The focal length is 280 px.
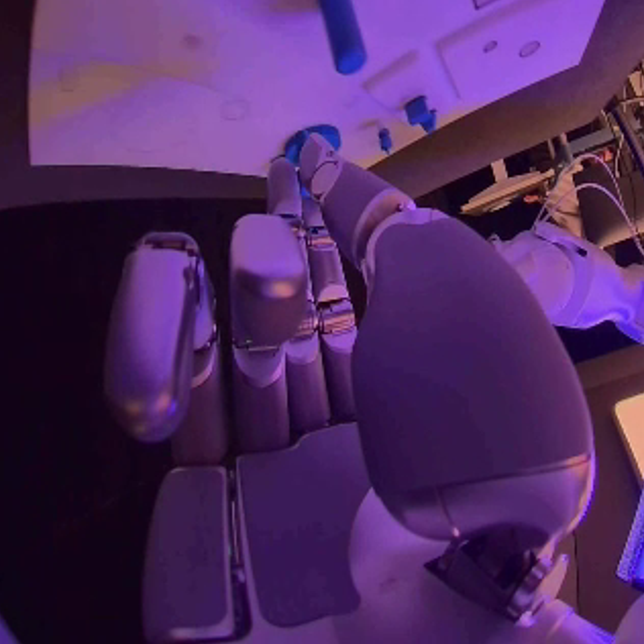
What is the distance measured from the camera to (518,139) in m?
0.41

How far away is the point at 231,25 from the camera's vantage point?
10.8 cm

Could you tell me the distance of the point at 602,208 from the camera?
81.4cm

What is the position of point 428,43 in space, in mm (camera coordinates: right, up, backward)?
(74, 166, -148)

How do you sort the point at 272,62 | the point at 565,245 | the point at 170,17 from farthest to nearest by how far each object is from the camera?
1. the point at 565,245
2. the point at 272,62
3. the point at 170,17

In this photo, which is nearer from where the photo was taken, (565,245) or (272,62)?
(272,62)

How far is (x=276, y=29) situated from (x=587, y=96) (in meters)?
0.53

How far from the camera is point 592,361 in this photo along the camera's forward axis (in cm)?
217.3

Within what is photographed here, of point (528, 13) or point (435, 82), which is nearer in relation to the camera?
point (528, 13)

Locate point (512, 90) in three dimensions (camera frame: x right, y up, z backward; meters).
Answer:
(0.224, 0.219, -0.223)

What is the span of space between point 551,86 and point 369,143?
0.27 m

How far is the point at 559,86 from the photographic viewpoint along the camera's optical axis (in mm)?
218

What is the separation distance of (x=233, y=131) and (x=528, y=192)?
184.5cm

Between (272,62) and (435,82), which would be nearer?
(272,62)

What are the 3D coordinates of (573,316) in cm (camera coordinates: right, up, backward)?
(32.9, -1.0, -26.4)

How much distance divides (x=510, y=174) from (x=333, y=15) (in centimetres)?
181.6

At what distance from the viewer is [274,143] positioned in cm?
24.5

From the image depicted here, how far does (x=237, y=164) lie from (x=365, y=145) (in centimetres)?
15.7

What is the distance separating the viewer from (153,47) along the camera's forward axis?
0.336 feet

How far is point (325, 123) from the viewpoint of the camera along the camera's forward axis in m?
0.23

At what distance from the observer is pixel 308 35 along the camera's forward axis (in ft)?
0.42

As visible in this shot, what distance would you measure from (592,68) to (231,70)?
0.44 m

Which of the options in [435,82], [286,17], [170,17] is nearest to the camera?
[170,17]
